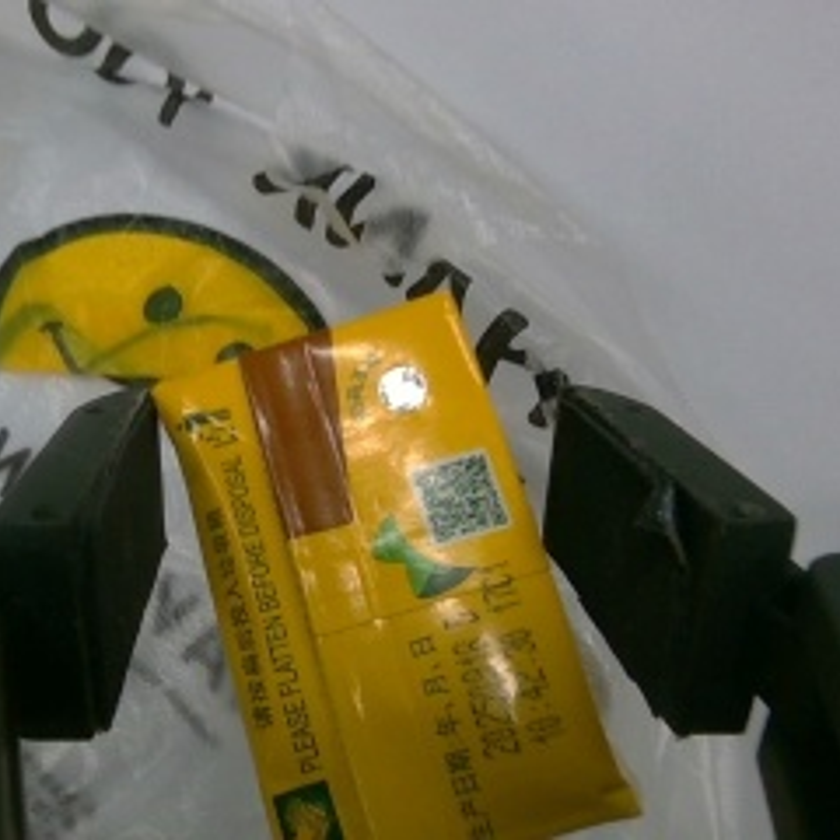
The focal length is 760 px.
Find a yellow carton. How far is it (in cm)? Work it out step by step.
Position in the image: (421, 719)
Endpoints: (230, 650), (540, 553)
Size in pixels = √((540 − 230)² + (650 − 553)²) = 325 px
Real size ≈ 4.1 cm
Distance from the camera = focal length × real size ÷ size in pixels = 760 × 4.1 ÷ 325 = 9.6 cm
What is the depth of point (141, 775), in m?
0.18
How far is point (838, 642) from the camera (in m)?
0.06
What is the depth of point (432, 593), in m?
0.09
